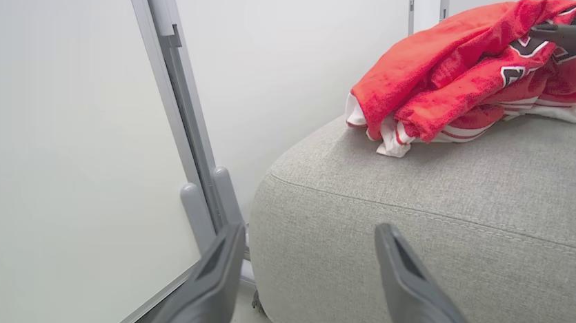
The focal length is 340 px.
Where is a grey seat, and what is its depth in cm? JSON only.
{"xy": [568, 213], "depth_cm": 25.6}
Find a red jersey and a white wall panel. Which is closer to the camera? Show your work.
Red jersey: at (451, 75), depth: about 31.3 cm
White wall panel: at (18, 144), depth: about 40.9 cm
Depths: 31.3 < 40.9
Answer: red jersey
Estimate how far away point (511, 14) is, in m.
0.300
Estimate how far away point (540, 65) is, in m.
0.297
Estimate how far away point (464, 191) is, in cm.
29.8
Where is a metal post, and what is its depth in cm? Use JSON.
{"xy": [182, 123], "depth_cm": 60.8}
